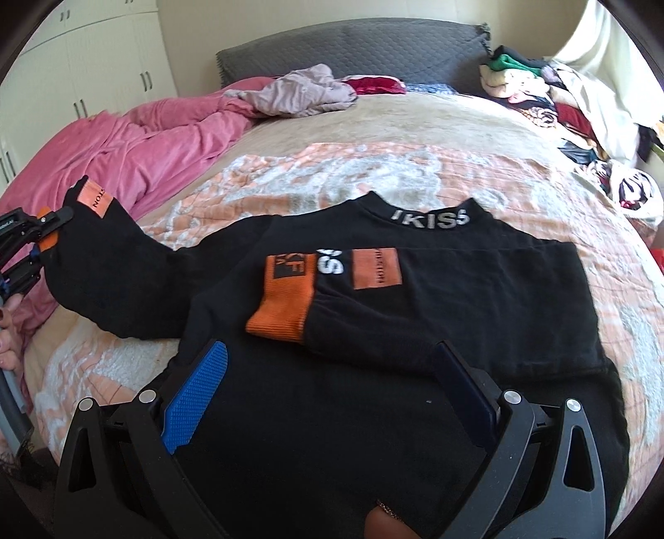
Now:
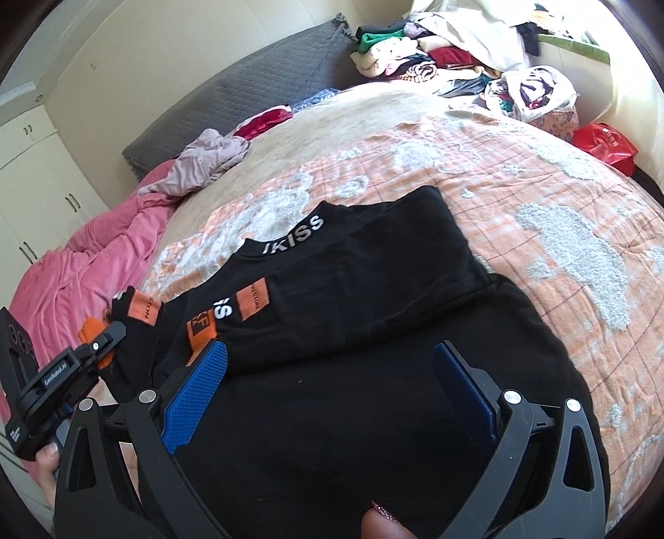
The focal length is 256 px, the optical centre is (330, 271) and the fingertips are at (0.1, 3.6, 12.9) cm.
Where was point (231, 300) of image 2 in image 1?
[344, 256]
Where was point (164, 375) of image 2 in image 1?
[208, 310]
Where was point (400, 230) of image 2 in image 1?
[547, 274]
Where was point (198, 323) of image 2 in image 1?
[287, 264]
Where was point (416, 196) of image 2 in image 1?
[566, 249]
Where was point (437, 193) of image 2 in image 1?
[578, 255]
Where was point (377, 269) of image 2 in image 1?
[523, 303]
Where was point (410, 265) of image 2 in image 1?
[553, 316]
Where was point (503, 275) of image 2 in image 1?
[613, 363]
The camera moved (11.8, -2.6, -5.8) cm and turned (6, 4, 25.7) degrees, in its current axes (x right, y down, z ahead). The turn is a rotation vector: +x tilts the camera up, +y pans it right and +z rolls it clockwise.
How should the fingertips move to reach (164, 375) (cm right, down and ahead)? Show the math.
Same point in image 1: (208, 310)
Lens distortion: too large to triangulate
Estimated depth ≈ 25.0 cm
Right of the camera ≈ -20.6 cm
Down from the camera ≈ 12.9 cm
From the fingertips = (right, down, depth) - fingertips = (-20.6, 12.9, 25.0) - (0.1, 3.6, 12.9) = (-20.7, 9.3, 12.1) cm
Would closing now pinch that exact spot? no
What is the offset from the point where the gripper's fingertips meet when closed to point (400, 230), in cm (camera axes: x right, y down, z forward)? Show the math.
Same point in image 1: (547, 274)
Lens distortion: too large to triangulate
Estimated depth ≈ 26.3 cm
Right of the camera ≈ 7.5 cm
Down from the camera ≈ -4.4 cm
From the fingertips = (right, down, depth) - fingertips = (7.5, -4.4, 26.3) - (0.1, 3.6, 12.9) = (7.4, -8.0, 13.4) cm
Would closing now pinch that exact spot? no
